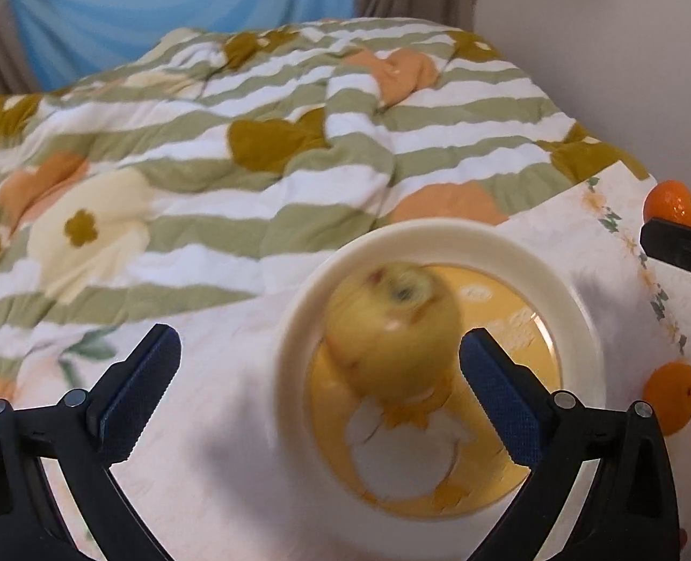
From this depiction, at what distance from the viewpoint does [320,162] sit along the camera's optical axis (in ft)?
1.465

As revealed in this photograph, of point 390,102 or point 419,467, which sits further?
point 390,102

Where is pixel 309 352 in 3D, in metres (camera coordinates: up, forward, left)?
(-0.042, 0.186, 0.020)

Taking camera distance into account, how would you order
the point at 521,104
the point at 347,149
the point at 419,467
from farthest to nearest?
the point at 521,104, the point at 347,149, the point at 419,467

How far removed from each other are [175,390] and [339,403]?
0.105 m

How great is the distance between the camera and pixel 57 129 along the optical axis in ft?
1.404

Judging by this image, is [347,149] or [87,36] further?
[87,36]

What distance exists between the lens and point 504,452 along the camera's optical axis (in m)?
0.164

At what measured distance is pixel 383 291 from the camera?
0.148 meters

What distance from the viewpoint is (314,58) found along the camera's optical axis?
0.661 metres

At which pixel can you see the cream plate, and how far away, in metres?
(431, 238), 0.206 metres

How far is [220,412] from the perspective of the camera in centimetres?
18.1

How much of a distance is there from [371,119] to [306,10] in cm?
89.9

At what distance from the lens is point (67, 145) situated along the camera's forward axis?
17.89 inches

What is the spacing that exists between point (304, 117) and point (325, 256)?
336mm

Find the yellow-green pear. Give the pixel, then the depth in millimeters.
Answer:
(391, 329), 138 millimeters

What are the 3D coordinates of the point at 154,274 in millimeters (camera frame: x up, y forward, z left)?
(1, 421, 274)

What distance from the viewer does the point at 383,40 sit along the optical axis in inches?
29.46

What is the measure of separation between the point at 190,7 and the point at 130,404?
1.334 m
